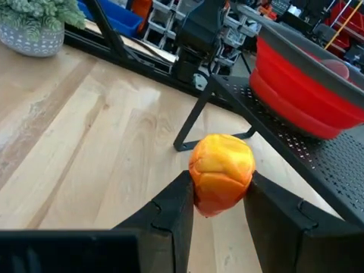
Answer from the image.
Along the camera's viewing axis, the small orange-yellow fruit near (220, 174) is 88 mm out.
The small orange-yellow fruit near (220, 174) has a width of 24 mm.
